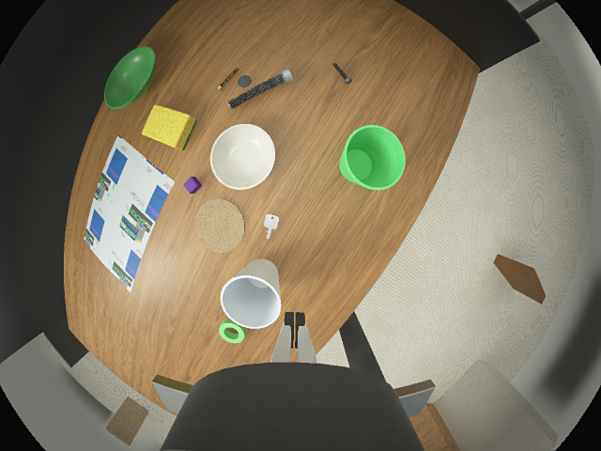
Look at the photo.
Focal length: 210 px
(1) The key at (x=270, y=223), left or right of the fingertips, and how much?
Solution: 41 millimetres to the left.
(2) Looking at the image, does the block at (x=192, y=185) sit to the right of the end effector? Write 1 for yes and 0 for no.
Solution: 0
(3) Is the coaster at (x=220, y=225) left or right of the robot hand?
Solution: Left.
(4) What distance lies between the bolt at (x=263, y=87) and the tips of the gripper?
Solution: 336 millimetres.
(5) How far do the arm's fingertips sit from the cup at (x=373, y=158)?
Solution: 283 millimetres.
